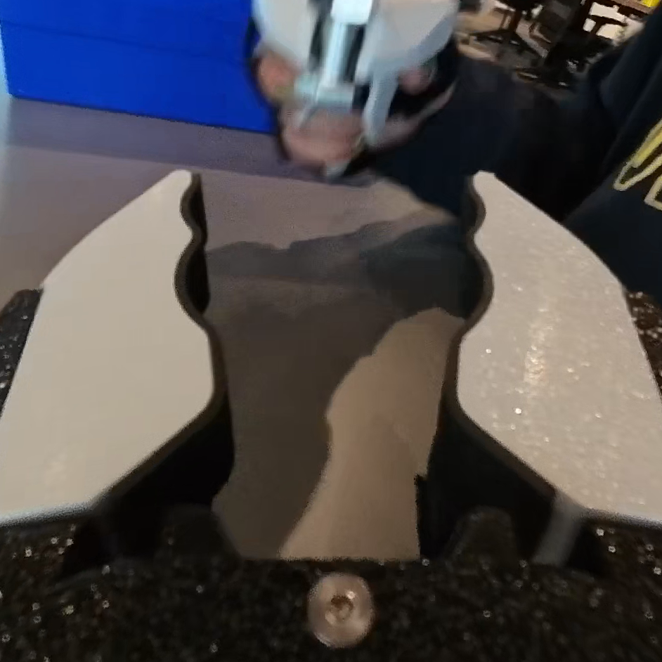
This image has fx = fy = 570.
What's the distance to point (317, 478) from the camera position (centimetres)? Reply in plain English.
Point (317, 478) appears at a camera distance of 21.3 centimetres.
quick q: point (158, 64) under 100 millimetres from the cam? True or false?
false
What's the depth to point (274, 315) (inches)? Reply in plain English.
From the lens, point (274, 315) is about 10.6 inches away.
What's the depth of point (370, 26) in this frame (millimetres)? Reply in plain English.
Point (370, 26) lies at roughly 139 millimetres from the camera.
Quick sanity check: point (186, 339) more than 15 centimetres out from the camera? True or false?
false
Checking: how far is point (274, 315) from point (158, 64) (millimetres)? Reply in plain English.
The distance separating point (274, 315) and point (158, 64) is roughly 213 millimetres.
